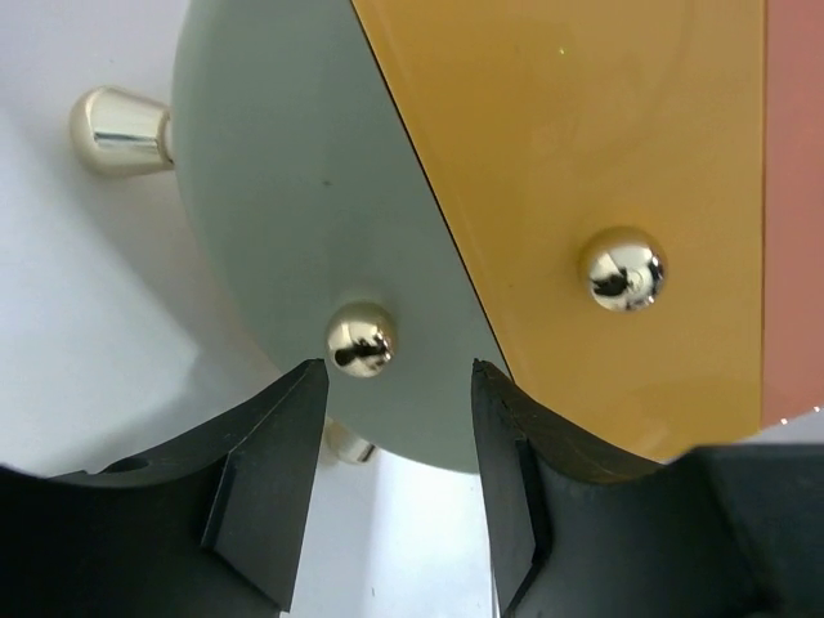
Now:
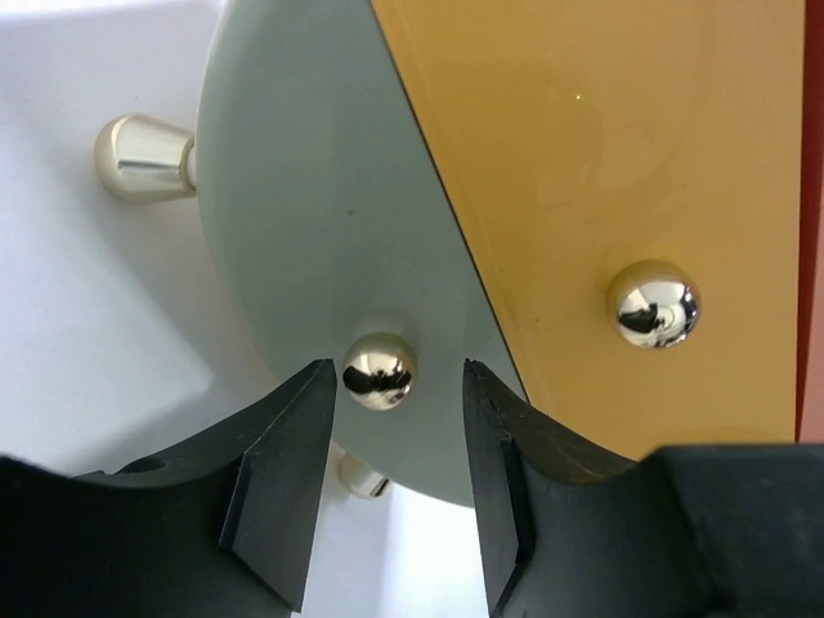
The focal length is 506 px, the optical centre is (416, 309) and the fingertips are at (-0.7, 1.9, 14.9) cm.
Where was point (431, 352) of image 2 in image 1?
[411, 319]
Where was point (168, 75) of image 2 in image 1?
[145, 40]
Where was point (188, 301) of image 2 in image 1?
[170, 273]
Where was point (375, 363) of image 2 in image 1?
[356, 331]
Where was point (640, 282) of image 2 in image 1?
[610, 248]
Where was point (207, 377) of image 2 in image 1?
[193, 350]
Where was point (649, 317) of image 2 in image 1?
[619, 281]
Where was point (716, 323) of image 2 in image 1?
[681, 284]
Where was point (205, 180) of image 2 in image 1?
[183, 155]
